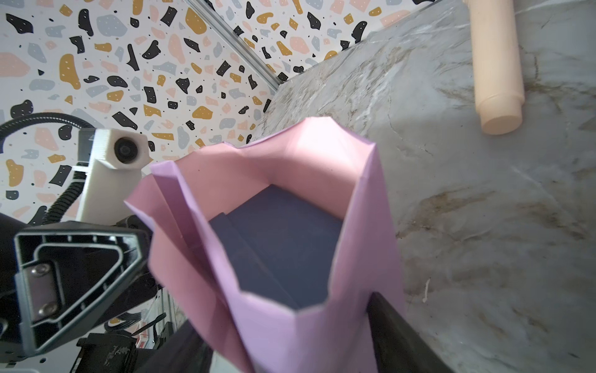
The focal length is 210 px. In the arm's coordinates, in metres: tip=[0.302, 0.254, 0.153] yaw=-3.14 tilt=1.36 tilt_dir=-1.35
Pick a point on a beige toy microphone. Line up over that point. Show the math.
Beige toy microphone: at (495, 52)
Going straight down, the gripper lands at: (413, 348)
Gap right in the image ≈ 0.170 m
Gap up in the image ≈ 0.184 m
Image right, in the arm's axes = (cos(yaw), sin(yaw)) = (cos(-3.14), sin(-3.14)) = (-1.000, -0.002)
Image up, in the arm's axes = (-sin(yaw), cos(yaw)) = (0.002, -1.000)
Move = gap right × image right + gap up × image up = 0.170 × (-1.000, -0.002) + 0.184 × (0.002, -1.000) = (-0.170, -0.184) m
New position = tip + move = (0.302, 0.254) + (-0.170, -0.184) = (0.132, 0.070) m
Length of the move = √((-0.170)² + (-0.184)²) = 0.251 m
Already lined up (within 0.02 m)? 0.251 ≥ 0.02, so no
